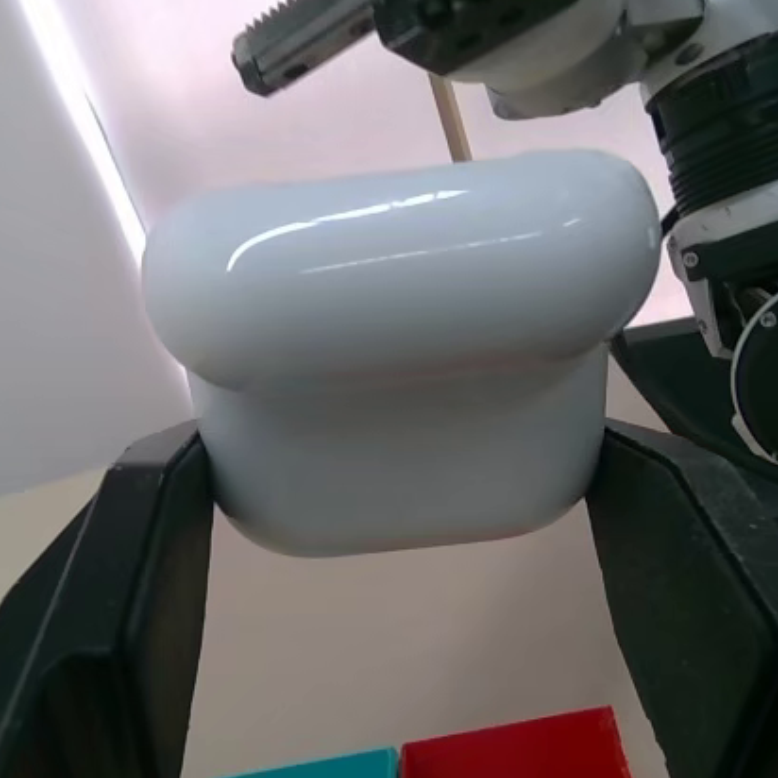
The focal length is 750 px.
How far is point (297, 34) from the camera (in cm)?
15.6
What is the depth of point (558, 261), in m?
0.069
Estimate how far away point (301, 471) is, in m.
0.087
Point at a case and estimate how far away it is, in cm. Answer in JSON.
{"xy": [393, 327], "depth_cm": 7.1}
